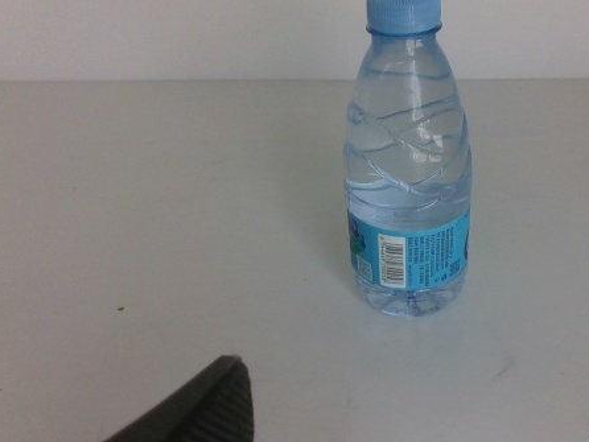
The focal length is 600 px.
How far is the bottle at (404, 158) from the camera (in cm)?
29.3
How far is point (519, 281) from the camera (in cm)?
35.4
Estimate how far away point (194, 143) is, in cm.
51.1
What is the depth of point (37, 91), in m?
0.611
